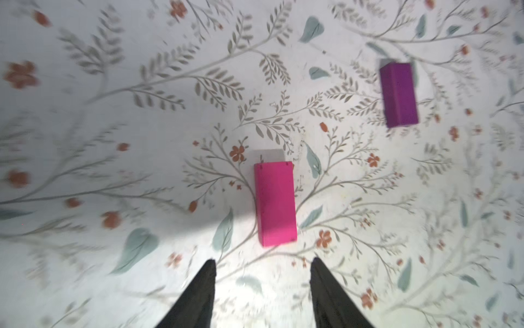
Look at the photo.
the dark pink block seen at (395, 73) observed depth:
7 in
